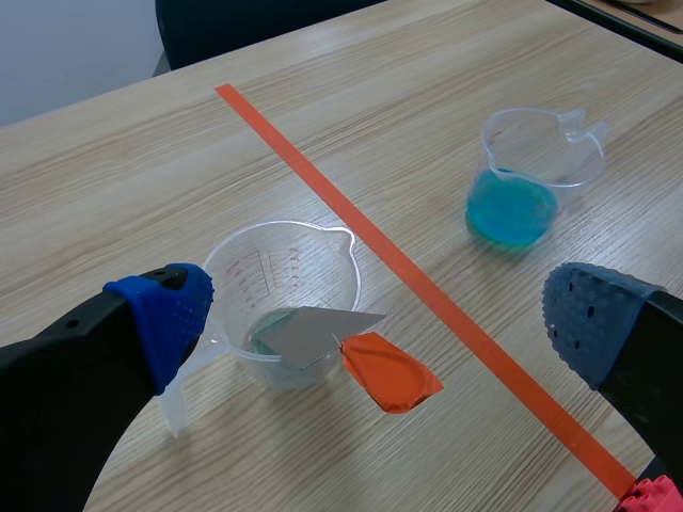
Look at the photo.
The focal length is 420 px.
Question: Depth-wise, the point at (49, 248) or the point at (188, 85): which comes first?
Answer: The point at (49, 248).

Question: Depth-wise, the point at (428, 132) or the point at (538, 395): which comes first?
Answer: The point at (538, 395).

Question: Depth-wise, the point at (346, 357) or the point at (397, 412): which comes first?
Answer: The point at (397, 412).

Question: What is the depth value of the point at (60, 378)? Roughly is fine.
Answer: 3 inches.

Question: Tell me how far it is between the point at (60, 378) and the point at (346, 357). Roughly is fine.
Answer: 4 inches.

